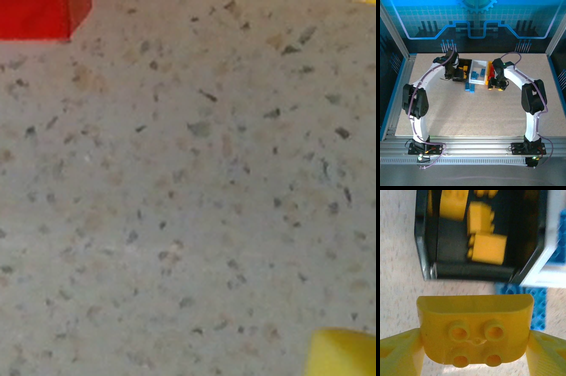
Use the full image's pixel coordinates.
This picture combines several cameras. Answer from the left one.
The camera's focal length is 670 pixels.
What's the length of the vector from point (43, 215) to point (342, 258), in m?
0.065
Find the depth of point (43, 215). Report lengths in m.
0.148
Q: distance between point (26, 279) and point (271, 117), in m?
0.069
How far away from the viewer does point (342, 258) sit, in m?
0.148
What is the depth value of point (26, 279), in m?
0.157
